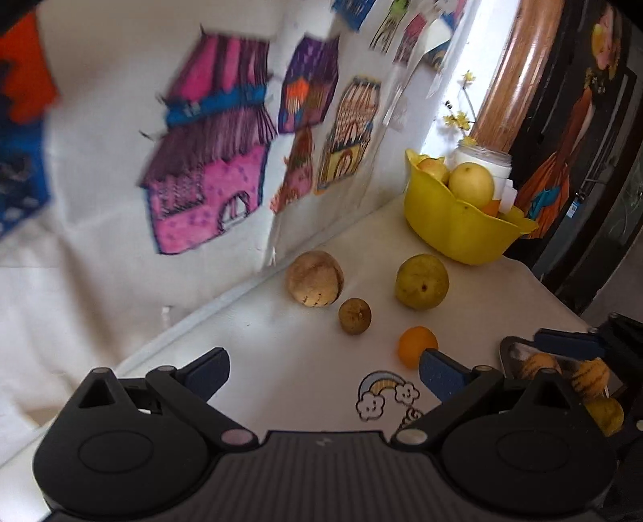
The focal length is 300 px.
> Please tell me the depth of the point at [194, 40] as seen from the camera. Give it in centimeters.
Roughly 8 cm from the viewpoint.
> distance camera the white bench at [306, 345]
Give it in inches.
Around 9 in.
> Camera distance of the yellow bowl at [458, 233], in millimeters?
It's 339 mm away.
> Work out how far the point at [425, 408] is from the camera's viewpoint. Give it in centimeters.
Looks like 20 cm.
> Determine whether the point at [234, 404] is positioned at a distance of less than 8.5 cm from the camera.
Nope.
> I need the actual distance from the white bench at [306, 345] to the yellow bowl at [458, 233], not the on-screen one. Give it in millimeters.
241 mm or so.
